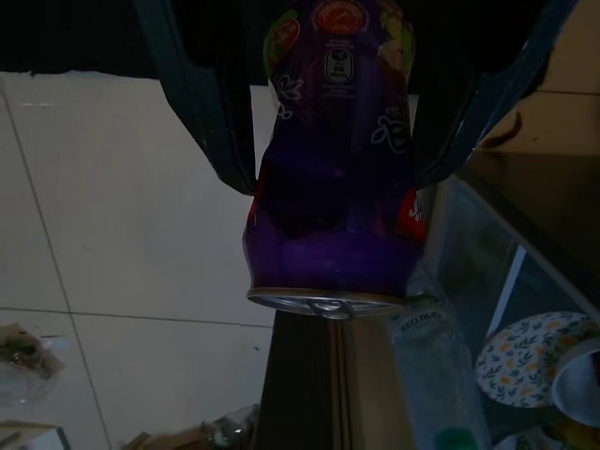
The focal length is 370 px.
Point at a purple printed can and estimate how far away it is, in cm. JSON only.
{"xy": [334, 234], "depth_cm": 8.1}
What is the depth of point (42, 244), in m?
0.721
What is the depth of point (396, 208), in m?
0.086
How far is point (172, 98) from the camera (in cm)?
7.2
